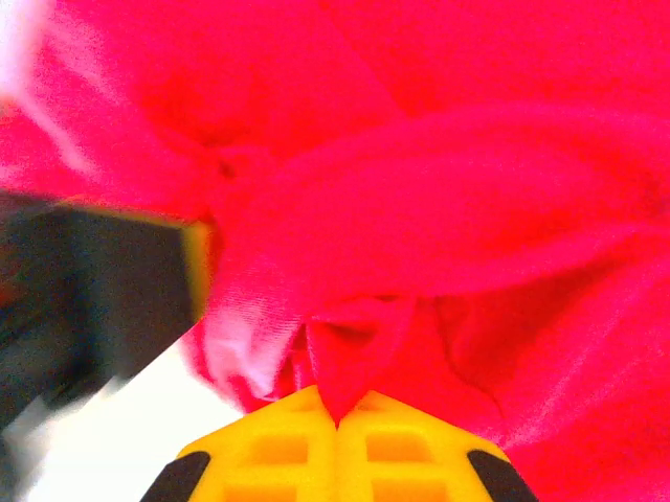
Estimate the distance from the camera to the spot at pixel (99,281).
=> 4.3 inches
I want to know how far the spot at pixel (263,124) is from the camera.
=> 7.9 inches
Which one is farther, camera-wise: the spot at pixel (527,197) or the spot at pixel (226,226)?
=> The spot at pixel (226,226)
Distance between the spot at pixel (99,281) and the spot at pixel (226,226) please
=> 3.3 inches
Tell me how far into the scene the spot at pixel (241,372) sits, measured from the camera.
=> 7.3 inches
